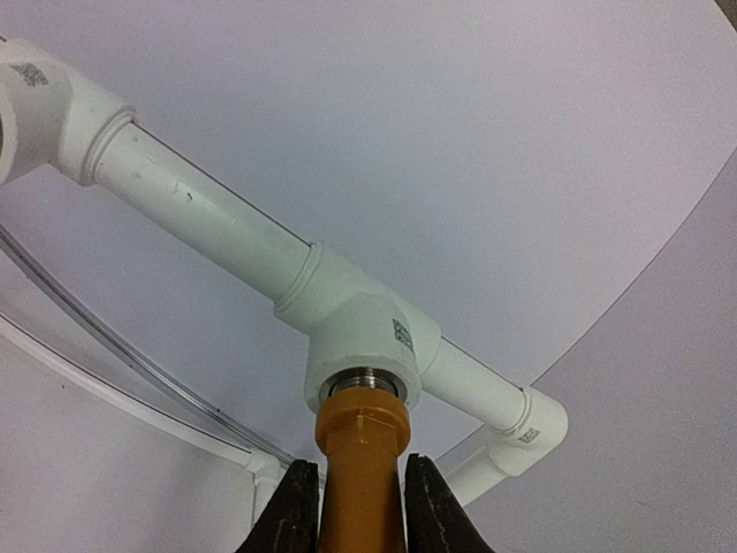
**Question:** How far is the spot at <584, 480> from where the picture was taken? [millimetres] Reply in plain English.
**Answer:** Its depth is about 338 millimetres.

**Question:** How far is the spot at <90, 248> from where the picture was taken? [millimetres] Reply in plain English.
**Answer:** Its depth is about 476 millimetres.

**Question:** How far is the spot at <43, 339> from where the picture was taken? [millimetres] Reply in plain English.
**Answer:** Its depth is about 401 millimetres.

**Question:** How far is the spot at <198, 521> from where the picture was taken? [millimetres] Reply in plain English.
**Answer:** Its depth is about 380 millimetres.

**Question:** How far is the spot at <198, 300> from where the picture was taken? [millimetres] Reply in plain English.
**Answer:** Its depth is about 494 millimetres.

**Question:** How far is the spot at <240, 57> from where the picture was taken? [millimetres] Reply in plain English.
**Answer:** Its depth is about 379 millimetres.

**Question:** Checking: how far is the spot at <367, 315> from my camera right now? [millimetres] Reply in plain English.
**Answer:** It's about 133 millimetres away.

